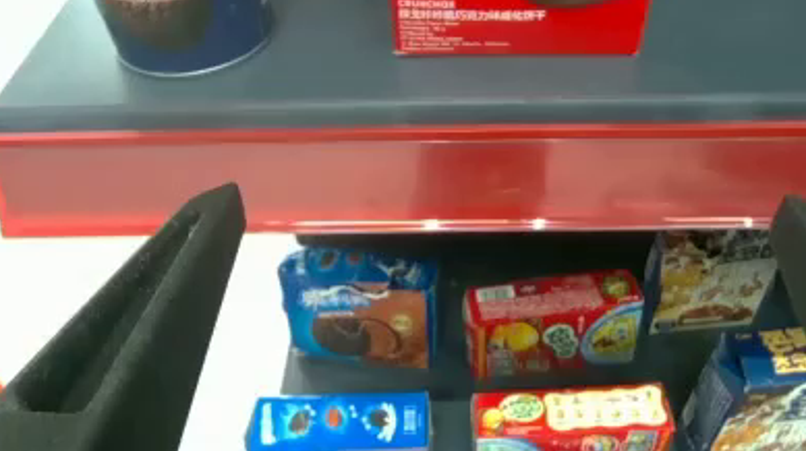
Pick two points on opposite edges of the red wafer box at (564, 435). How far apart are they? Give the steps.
Actual span ~ 15.3 cm
Edges: (476, 441), (674, 429)
Span in the image = sqrt((674 - 476)**2 + (441 - 429)**2) = 198 px
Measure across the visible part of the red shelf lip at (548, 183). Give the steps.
Actual span ~ 4.1 cm
Edges: (547, 124), (549, 228)
Span in the image = sqrt((549 - 547)**2 + (228 - 124)**2) = 104 px
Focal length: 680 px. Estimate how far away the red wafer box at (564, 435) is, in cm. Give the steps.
Depth = focal length * actual span / span in the image = 680 * 15.3 / 198 = 52.5 cm
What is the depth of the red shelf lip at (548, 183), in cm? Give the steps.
Depth = focal length * actual span / span in the image = 680 * 4.1 / 104 = 26.8 cm
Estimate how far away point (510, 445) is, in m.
0.524
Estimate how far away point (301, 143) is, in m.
0.254
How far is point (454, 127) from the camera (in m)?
0.254
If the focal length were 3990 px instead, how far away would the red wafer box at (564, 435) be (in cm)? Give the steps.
Depth = focal length * actual span / span in the image = 3990 * 15.3 / 198 = 308.3 cm
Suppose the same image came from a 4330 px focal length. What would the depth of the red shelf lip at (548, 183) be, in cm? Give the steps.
Depth = focal length * actual span / span in the image = 4330 * 4.1 / 104 = 170.7 cm
